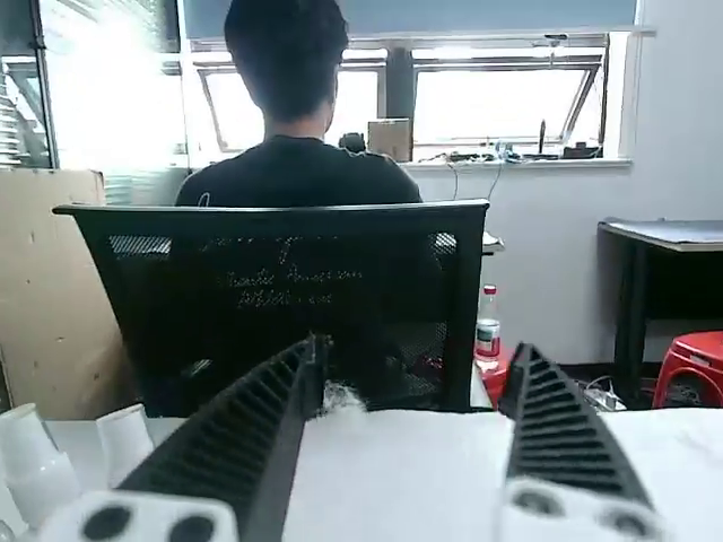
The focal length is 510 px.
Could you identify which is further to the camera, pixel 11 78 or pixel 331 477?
pixel 11 78

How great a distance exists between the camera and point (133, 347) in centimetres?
61.5

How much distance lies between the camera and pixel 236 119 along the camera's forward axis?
6.965ft

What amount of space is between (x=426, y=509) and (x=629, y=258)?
193.1 centimetres

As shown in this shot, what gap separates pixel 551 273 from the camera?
2.07 metres

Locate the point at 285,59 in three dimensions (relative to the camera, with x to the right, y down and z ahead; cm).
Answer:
(-11.8, -28.8, 69.2)

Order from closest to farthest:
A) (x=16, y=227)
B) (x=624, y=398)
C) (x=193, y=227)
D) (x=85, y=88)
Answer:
(x=193, y=227) → (x=16, y=227) → (x=85, y=88) → (x=624, y=398)

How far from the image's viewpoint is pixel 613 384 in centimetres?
204.0

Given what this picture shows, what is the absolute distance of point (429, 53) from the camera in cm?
200.1

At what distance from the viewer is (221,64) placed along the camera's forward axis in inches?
79.89

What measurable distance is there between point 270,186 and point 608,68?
1.75 meters

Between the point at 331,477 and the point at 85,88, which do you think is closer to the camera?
the point at 331,477

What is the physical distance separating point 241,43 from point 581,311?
1.82 m

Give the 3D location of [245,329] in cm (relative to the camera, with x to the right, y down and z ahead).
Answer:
(-14.9, 6.8, 59.9)

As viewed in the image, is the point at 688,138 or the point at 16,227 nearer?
the point at 16,227

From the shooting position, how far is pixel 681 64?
1.90 meters

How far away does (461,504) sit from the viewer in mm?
362

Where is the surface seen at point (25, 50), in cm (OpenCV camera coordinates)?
(-81.2, -51.9, 118.5)

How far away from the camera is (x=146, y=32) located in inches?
68.03

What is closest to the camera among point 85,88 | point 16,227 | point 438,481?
point 438,481

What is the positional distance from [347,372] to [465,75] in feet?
5.61

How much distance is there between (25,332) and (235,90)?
1368 mm

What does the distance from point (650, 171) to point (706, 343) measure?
2.588ft
